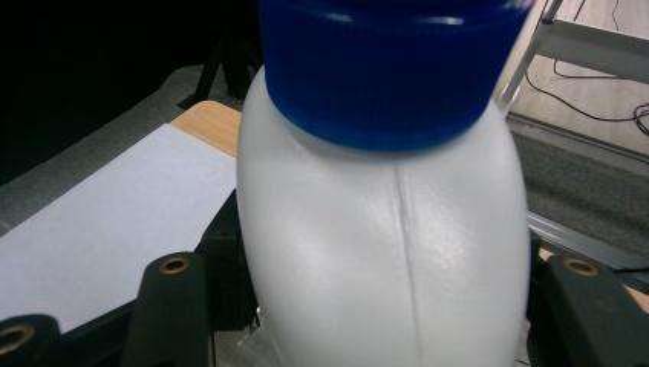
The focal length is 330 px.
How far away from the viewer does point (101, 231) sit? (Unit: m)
0.356 metres

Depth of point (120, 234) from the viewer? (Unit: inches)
13.9 inches

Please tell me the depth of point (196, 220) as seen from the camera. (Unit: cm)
36.7 centimetres

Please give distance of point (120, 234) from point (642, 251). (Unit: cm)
145.1 centimetres

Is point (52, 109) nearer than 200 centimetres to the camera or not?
yes

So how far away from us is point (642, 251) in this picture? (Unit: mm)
1073 millimetres

